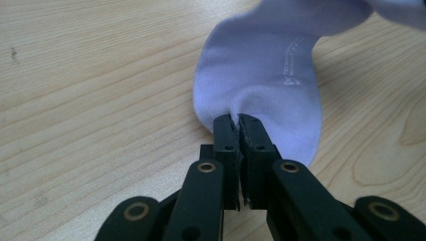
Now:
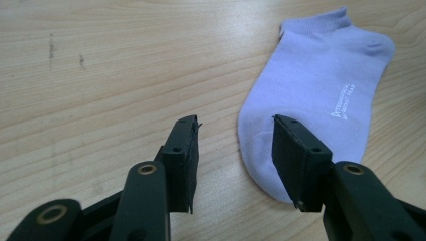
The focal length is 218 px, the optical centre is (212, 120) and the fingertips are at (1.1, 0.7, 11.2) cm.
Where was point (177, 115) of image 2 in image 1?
[130, 107]
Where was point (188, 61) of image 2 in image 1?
[140, 44]
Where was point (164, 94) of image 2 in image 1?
[114, 84]
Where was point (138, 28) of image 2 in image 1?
[80, 10]
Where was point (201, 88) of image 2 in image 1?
[156, 73]
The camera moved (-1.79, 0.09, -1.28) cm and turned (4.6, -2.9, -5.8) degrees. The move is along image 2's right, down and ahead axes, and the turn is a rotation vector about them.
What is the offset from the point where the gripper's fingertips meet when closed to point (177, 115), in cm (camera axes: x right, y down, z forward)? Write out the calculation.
In image 1: (130, 107)
Lens distortion: small
With the camera's turn undone = (130, 107) rotated by (-4.6, 2.9, 5.8) degrees = (143, 117)
Shift in x = 143 - 177 = -34 px
Pixels from centre = 143 - 212 = -69 px
Depth = (focal length × move right - pixels from centre × move ahead) / shift = (218 × (-1.79) - (-69) × (-1.28)) / (-34) = (-390.22 - 88.32) / (-34) = -478.54 / (-34) = 14.1 cm
Right of the camera = (x - centre x) × depth / focal length = (177 - 212) × 14.1 / 218 = -2.3 cm
Down from the camera = (y - centre y) × depth / focal length = (115 - 120) × 14.1 / 218 = -0.3 cm
Offset = (right, down, depth) - fingertips = (-2.3, -0.3, 14.1) - (1.1, 0.7, 11.2) = (-3.4, -1.0, 2.9) cm
Would closing now pinch that exact spot? no
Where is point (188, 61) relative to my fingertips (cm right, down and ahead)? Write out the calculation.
In image 1: (140, 44)
Lens distortion: small
With the camera's turn undone = (140, 44) rotated by (-4.6, 2.9, 5.8) degrees = (160, 58)
Shift in x = 160 - 188 = -28 px
Pixels from centre = 160 - 212 = -52 px
Depth = (focal length × move right - pixels from centre × move ahead) / shift = (218 × (-1.79) - (-52) × (-1.28)) / (-28) = (-390.22 - 66.56) / (-28) = -456.78 / (-28) = 16.3 cm
Right of the camera = (x - centre x) × depth / focal length = (188 - 212) × 16.3 / 218 = -1.8 cm
Down from the camera = (y - centre y) × depth / focal length = (61 - 120) × 16.3 / 218 = -4.4 cm
Offset = (right, down, depth) - fingertips = (-1.8, -4.4, 16.3) - (1.1, 0.7, 11.2) = (-2.9, -5.1, 5.1) cm
Would closing now pinch that exact spot? no
